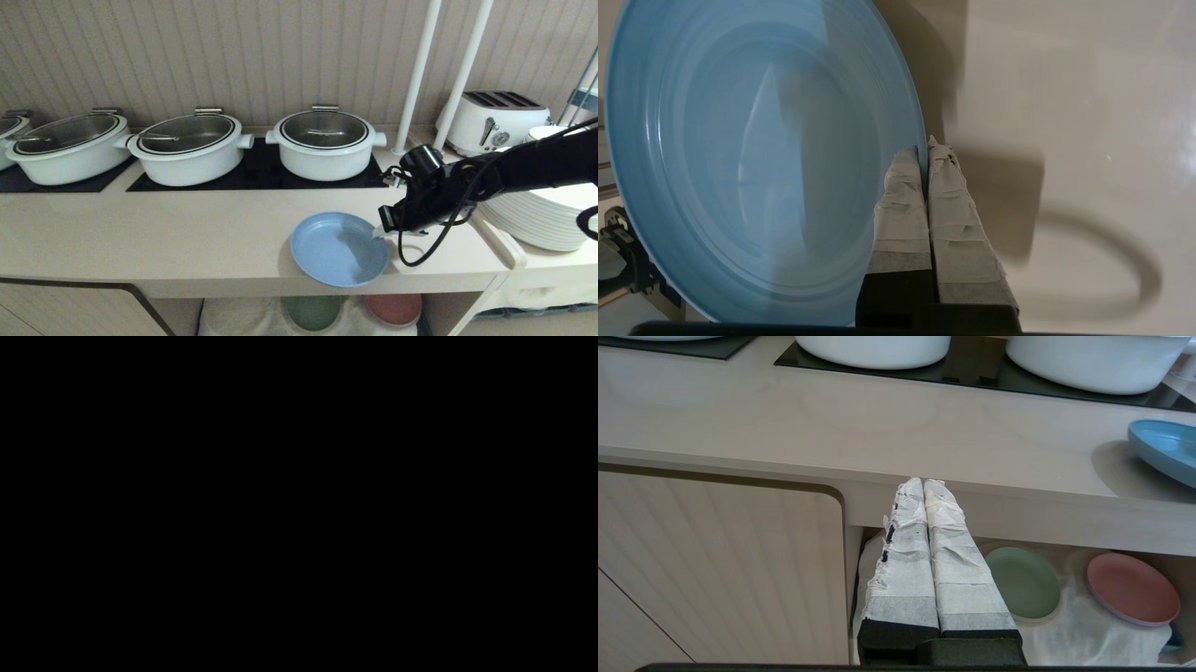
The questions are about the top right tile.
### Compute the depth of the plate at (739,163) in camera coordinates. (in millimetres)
206

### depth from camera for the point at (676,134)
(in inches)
7.8

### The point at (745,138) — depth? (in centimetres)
20.2

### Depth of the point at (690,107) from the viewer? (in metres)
0.198

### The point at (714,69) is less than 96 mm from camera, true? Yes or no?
No.

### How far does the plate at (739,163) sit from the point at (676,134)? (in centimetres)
4.4

